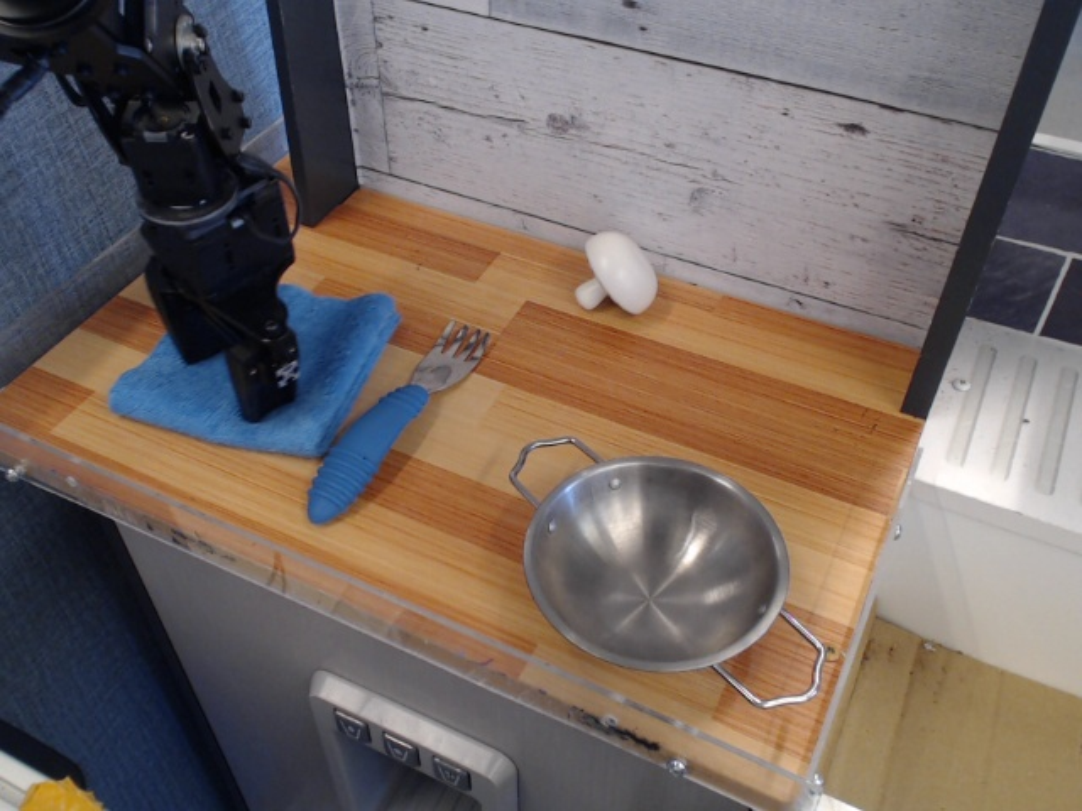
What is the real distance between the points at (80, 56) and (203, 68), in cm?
5.0
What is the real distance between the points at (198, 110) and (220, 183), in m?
0.032
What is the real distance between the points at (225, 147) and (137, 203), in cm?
4.6
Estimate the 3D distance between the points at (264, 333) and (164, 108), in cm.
9.4
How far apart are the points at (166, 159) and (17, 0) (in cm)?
11.1
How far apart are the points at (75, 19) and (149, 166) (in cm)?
10.4
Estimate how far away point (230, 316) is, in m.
0.432
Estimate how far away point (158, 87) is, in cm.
35.5
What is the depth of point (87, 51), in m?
0.319
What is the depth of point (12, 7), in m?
0.280
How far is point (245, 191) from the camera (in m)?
0.418
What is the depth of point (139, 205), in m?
0.407
